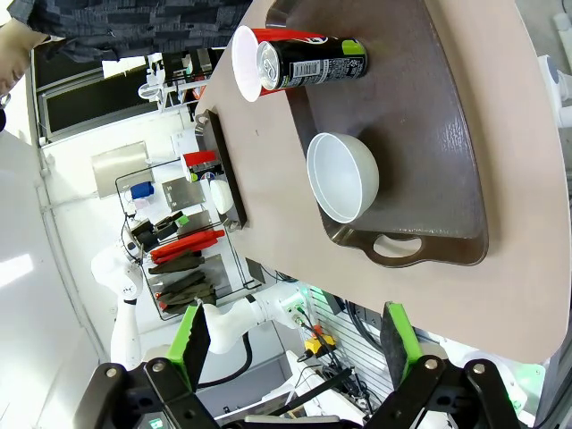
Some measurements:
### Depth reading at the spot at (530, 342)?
About 24.8 cm

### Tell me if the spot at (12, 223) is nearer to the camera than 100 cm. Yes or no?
No

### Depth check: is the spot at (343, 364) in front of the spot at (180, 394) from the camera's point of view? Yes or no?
No

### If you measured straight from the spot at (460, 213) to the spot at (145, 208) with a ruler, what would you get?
About 430.1 cm

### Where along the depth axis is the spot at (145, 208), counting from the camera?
About 404.0 cm

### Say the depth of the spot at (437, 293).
About 36.1 cm

